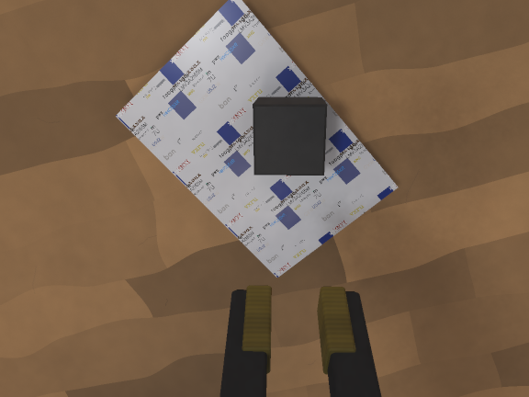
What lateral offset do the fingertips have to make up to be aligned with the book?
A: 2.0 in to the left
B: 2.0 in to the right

A

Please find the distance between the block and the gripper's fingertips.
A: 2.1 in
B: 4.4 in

B

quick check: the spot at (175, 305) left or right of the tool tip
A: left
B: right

A

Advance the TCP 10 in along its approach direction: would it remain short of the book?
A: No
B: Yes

A

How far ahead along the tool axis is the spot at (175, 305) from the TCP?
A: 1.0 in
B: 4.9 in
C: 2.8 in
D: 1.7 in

B

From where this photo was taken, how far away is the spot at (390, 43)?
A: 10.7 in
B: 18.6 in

A

